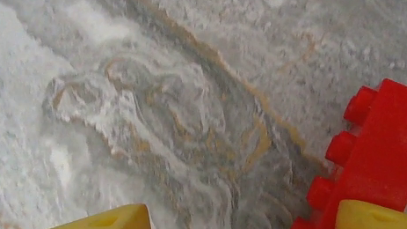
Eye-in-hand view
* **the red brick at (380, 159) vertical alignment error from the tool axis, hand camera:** 11 mm up.
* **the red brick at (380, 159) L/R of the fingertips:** Right.
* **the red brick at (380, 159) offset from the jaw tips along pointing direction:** 11 mm.
